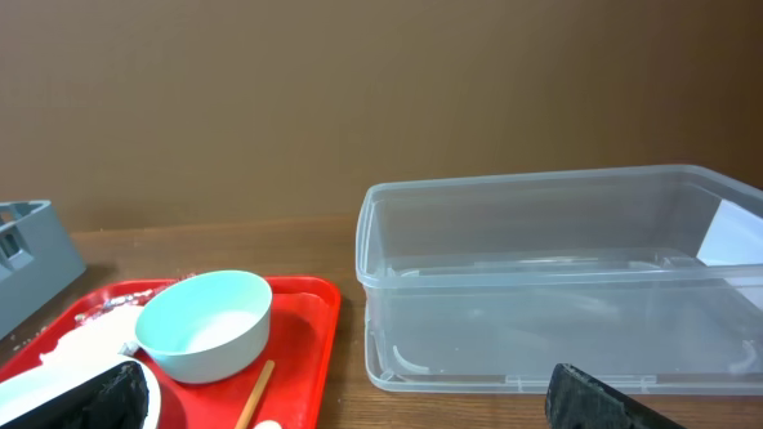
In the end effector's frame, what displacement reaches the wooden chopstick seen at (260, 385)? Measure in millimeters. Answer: Shift 70 mm to the left, 180 mm down and 179 mm forward.
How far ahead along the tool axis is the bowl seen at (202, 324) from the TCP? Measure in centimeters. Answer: Approx. 25.7 cm.
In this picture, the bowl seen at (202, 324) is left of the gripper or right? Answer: Easy: left.
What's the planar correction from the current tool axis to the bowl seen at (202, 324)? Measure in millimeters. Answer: Aligning the claw with the bowl seen at (202, 324) in the gripper's frame takes 141 mm to the left and 179 mm down.
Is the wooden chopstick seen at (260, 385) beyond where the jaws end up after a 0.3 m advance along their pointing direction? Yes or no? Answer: No
